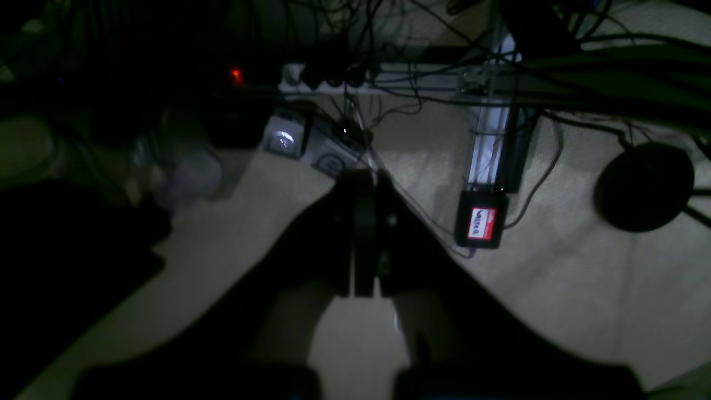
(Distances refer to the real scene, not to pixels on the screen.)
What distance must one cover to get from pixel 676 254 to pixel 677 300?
60 mm

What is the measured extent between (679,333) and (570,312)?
132 mm

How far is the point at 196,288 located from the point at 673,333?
0.544 meters

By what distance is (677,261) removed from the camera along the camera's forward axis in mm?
311

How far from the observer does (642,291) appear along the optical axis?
1.068 feet

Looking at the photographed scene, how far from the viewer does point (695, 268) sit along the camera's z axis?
1.022 feet

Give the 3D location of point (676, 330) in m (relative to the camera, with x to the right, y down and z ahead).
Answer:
(0.362, 0.146, 0.339)

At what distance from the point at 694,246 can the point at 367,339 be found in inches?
13.94

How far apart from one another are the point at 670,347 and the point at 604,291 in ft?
0.399

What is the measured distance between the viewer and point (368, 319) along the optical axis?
1.077 feet

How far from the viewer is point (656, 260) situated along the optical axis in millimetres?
312

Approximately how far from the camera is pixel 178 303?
340 mm

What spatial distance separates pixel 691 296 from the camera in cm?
32.3

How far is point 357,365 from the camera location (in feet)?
1.146

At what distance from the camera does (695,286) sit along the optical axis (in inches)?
12.57

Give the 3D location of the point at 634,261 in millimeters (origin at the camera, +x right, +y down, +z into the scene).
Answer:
(288, 62, 315)

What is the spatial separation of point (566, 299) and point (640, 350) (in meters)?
0.124

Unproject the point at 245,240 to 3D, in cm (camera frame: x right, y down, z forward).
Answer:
(-11.8, 3.8, 30.6)
